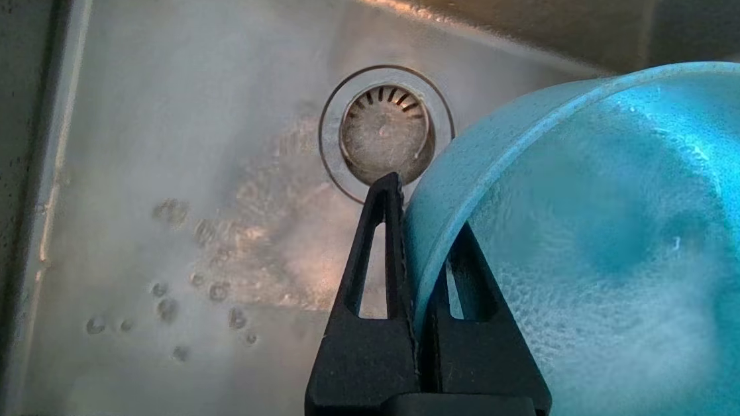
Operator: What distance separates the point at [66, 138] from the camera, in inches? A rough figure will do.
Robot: 11
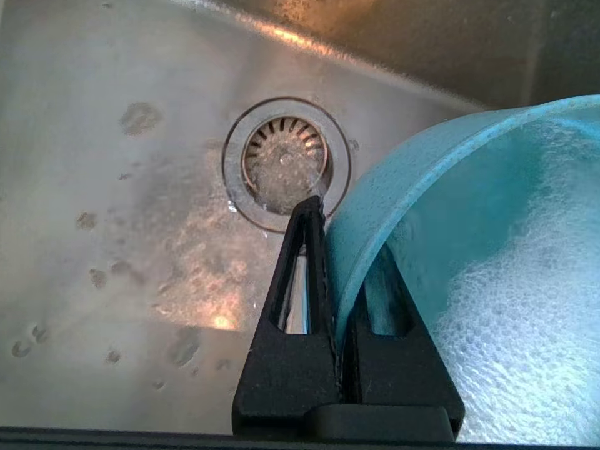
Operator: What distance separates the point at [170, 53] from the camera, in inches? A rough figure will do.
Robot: 12
